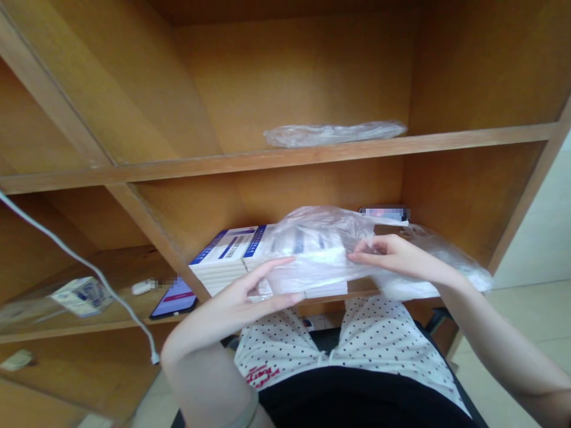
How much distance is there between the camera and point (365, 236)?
257mm

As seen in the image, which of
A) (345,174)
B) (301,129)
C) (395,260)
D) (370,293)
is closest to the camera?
(395,260)

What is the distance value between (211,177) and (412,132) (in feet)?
1.794

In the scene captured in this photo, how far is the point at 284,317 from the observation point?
51.3cm

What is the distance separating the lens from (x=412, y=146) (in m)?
0.208

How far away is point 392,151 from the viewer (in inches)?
8.30

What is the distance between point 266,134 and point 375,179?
39.6 cm

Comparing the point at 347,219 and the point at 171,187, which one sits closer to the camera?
the point at 347,219

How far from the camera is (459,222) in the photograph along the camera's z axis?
1.199ft

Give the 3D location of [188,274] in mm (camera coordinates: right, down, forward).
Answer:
(-147, 126, 329)

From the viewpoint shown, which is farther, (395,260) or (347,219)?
(347,219)

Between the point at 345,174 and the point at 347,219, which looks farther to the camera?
the point at 345,174

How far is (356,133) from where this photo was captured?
11.50 inches

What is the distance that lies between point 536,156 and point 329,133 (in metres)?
0.285

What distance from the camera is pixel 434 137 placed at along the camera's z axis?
20.4cm

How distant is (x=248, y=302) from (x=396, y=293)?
27.5 cm

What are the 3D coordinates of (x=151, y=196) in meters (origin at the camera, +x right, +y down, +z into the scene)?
(-0.175, -0.031, 0.295)

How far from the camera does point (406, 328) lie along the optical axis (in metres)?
0.384

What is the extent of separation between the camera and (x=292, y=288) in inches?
8.95

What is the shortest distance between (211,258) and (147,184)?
0.538 feet

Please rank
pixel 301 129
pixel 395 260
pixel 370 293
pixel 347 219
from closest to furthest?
pixel 395 260 → pixel 347 219 → pixel 301 129 → pixel 370 293

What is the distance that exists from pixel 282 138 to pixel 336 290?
1.186 ft

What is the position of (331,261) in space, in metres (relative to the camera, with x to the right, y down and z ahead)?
(0.066, 0.090, 0.265)
